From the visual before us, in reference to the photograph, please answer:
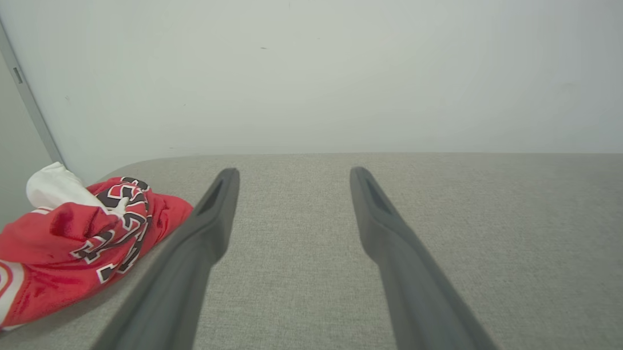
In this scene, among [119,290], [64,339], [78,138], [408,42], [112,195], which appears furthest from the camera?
[78,138]

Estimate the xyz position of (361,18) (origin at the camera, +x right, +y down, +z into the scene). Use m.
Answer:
(0.098, -0.312, 0.537)

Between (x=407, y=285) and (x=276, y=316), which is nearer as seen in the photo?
(x=407, y=285)

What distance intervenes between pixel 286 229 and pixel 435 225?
0.158m

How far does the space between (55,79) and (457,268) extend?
901mm

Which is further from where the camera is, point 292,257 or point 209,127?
point 209,127

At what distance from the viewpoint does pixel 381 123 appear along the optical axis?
64.9 centimetres

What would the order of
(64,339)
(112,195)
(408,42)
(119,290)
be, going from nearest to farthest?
(64,339) → (119,290) → (112,195) → (408,42)

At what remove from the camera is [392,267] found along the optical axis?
70 mm

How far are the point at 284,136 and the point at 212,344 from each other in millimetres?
517

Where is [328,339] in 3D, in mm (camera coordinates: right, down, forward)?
(12, 120, 210)

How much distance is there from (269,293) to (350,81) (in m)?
0.486

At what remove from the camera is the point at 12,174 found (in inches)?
24.43

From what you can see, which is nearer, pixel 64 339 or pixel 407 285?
pixel 407 285

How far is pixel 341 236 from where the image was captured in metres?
0.296

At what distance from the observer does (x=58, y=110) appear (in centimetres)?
67.3

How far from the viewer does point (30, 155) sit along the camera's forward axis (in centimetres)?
66.1

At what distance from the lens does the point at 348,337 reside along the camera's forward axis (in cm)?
21.1

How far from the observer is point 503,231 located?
290 millimetres

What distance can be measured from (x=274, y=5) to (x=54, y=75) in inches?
22.40

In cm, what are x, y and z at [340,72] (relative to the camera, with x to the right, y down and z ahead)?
(6.2, -22.1, 59.4)

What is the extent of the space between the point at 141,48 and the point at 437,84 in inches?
25.85

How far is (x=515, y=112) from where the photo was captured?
0.618 meters
